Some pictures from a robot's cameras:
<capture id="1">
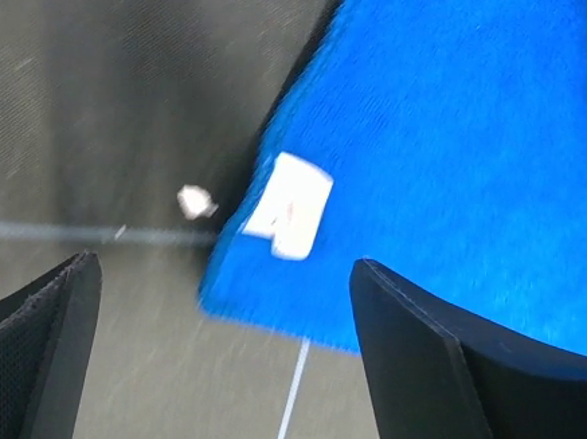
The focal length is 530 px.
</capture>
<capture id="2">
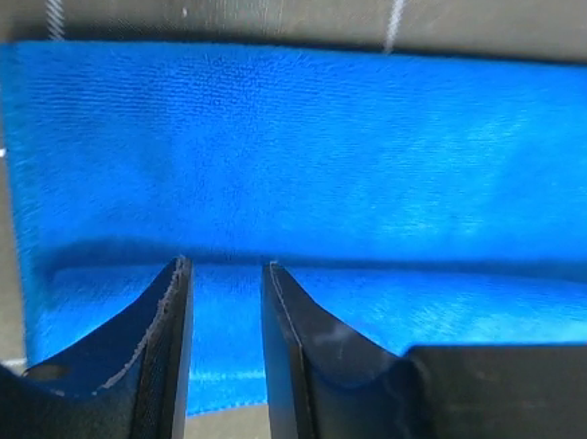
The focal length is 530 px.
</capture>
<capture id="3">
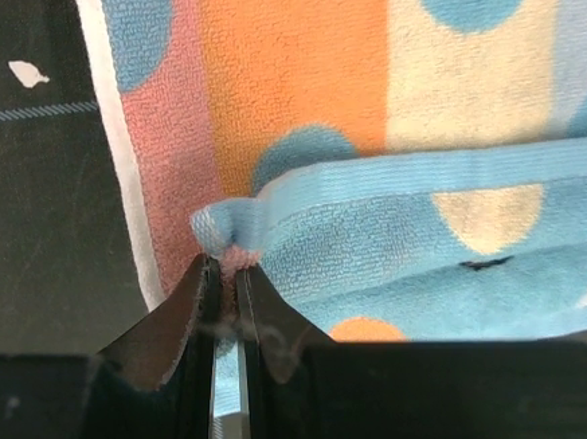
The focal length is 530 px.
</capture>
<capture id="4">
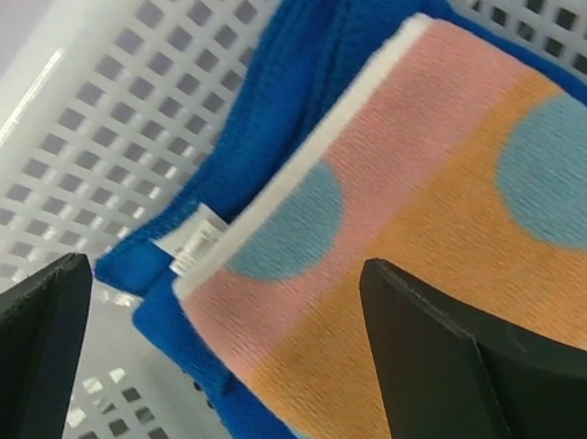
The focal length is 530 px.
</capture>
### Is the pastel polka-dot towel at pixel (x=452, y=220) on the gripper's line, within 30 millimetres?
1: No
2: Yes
1: No

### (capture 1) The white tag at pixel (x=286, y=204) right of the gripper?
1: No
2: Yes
2: Yes

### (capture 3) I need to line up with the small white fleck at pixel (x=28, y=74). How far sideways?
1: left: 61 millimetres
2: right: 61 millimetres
1: left: 61 millimetres

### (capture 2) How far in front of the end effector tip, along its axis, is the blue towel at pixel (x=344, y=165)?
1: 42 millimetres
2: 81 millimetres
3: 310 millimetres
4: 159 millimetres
1: 42 millimetres

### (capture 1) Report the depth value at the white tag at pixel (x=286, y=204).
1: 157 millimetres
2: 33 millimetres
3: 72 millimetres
1: 157 millimetres

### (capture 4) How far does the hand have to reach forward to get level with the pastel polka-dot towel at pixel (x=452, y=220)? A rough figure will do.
17 millimetres

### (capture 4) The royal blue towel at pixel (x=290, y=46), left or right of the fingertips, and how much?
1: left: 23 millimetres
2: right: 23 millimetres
2: right: 23 millimetres

